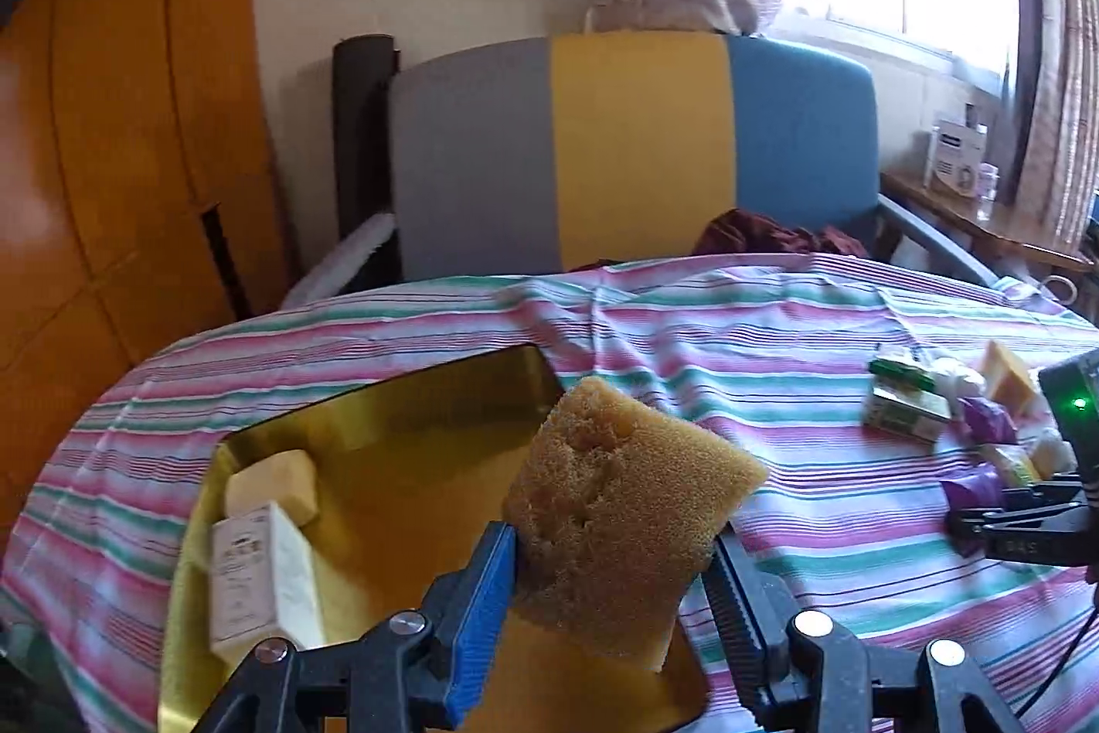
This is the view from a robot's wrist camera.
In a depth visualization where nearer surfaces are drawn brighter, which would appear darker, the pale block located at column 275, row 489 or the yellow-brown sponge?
the pale block

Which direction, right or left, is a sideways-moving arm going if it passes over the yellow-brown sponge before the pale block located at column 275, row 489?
left

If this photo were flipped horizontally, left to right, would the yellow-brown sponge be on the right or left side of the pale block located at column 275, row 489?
left

